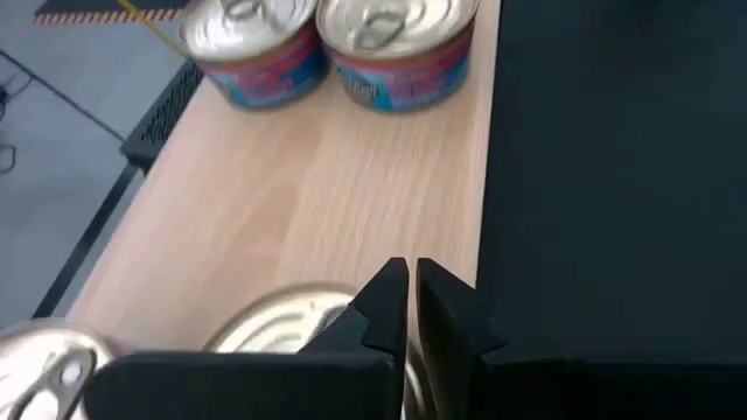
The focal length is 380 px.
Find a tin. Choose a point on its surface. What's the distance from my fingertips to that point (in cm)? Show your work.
Where the fingertips would meet: pixel (411, 279), depth ≈ 11.0 cm
Tin: pixel (398, 41), depth ≈ 18.6 cm
Forward = object depth − fingertip depth = 18.6 − 11.0 = 7.6 cm
Right of the fingertips ≈ 0.1 cm
Down from the fingertips ≈ -10.4 cm
Straight-line distance = √(forward² + right² + down²) = √(7.6² + 0.1² + (-10.4)²) = 12.9 cm
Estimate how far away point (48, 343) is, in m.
0.138
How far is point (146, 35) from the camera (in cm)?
194.5
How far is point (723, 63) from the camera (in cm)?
24.6
